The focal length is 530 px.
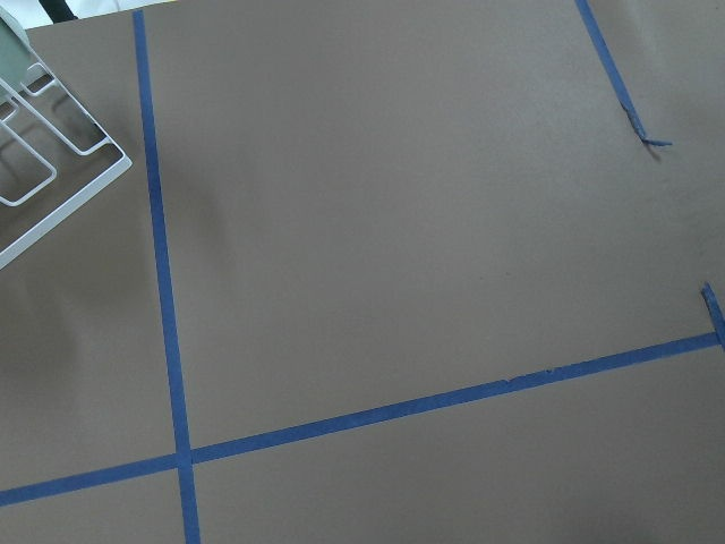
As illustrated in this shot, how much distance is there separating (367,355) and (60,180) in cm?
28.6

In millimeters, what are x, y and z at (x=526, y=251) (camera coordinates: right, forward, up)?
(126, 408, 19)

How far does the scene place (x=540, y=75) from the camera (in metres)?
0.455

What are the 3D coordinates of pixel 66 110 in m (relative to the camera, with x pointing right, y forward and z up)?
(-0.252, 0.446, 0.140)

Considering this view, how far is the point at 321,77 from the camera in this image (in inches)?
17.98

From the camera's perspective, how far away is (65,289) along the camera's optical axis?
403 mm

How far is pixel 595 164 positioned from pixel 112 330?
400mm

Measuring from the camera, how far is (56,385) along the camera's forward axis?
38.2 cm

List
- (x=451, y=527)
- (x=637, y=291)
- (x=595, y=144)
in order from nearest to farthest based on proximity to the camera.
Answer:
(x=451, y=527), (x=637, y=291), (x=595, y=144)

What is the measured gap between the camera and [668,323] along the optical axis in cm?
39.0

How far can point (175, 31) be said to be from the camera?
47.3 cm

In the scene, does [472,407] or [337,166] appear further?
[337,166]

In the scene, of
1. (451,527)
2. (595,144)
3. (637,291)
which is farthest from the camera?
(595,144)

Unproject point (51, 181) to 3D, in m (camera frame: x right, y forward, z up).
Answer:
(-0.252, 0.426, 0.075)

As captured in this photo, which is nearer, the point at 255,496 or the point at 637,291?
the point at 255,496

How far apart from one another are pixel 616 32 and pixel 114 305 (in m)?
0.483

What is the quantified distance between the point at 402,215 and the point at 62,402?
0.940 ft

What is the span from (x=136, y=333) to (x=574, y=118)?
39.2 centimetres

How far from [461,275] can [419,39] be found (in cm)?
22.1

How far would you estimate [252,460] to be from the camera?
1.200 ft

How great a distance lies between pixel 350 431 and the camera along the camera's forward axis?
370 mm

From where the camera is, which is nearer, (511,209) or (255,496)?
(255,496)

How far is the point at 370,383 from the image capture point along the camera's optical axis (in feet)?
1.247
